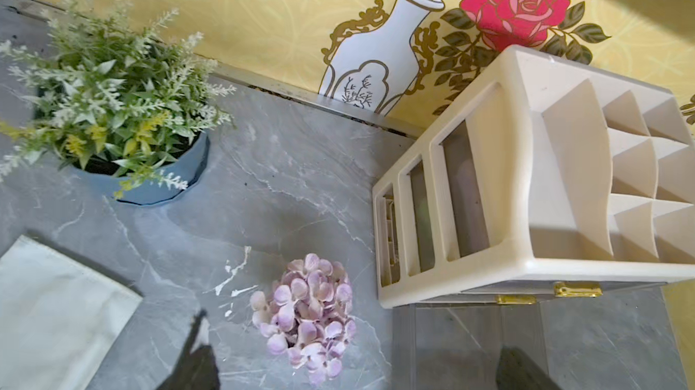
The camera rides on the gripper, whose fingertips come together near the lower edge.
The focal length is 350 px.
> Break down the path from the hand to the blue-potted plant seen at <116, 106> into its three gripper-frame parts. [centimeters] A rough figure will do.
left: 17 centimetres; up: 2 centimetres; forward: 17 centimetres
